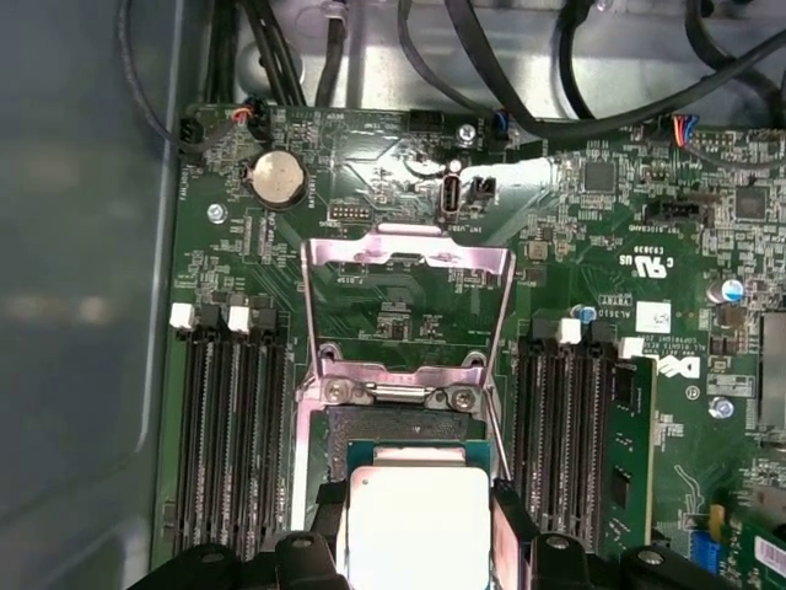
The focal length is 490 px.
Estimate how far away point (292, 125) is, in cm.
19.0
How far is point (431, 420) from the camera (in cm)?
18.0
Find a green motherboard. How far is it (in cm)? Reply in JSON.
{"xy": [640, 420], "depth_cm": 15.5}
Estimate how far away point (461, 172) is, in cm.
17.7
